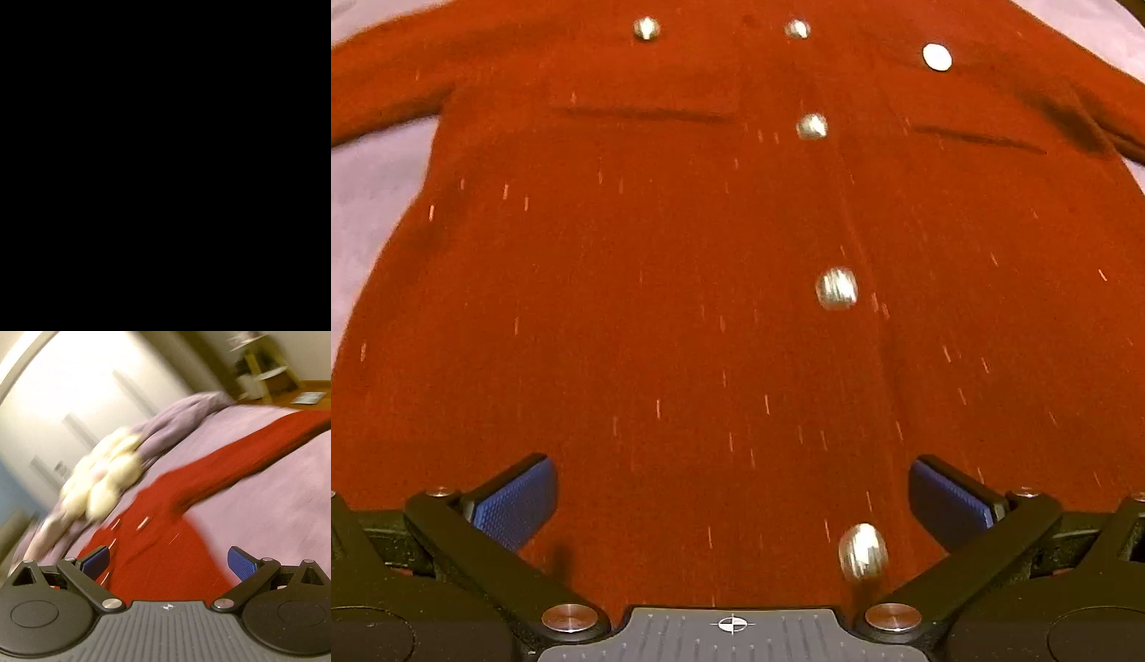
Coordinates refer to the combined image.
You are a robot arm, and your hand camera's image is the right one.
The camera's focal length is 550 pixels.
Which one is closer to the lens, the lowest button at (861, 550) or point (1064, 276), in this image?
lowest button at (861, 550)
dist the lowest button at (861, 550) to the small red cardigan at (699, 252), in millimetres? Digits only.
144
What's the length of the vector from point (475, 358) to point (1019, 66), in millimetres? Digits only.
417
